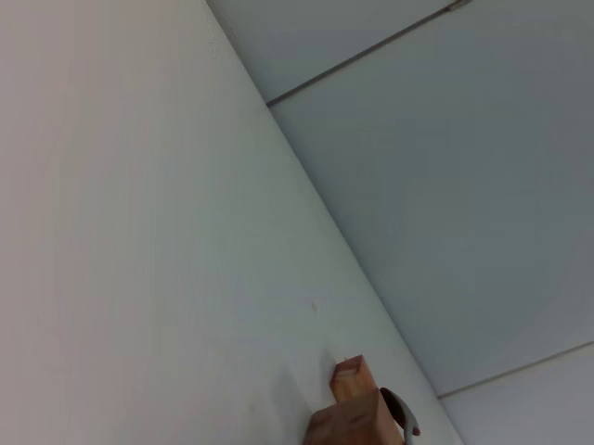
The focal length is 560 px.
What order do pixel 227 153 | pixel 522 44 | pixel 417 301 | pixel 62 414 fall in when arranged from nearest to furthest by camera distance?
pixel 62 414
pixel 227 153
pixel 522 44
pixel 417 301

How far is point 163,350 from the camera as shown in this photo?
0.143 metres

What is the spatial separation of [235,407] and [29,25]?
12.2 centimetres

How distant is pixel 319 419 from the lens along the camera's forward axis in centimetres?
21.4

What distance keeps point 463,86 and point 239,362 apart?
1.143 ft

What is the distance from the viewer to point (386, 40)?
434 millimetres

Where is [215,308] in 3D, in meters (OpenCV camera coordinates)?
(-0.024, 0.027, 0.184)

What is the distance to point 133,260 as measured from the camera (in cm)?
15.0

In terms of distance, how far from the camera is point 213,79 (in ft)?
1.075

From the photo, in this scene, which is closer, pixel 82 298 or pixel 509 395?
pixel 82 298

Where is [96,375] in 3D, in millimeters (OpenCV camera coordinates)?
(-40, 31, 116)

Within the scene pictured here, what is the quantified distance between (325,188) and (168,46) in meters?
0.250

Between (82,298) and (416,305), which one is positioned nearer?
(82,298)

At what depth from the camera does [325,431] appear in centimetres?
20.1

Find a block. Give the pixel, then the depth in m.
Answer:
(357, 412), 0.204 m

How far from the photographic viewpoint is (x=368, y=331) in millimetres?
429

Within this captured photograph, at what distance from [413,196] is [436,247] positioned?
0.209 feet

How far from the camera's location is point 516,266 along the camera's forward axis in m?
0.548
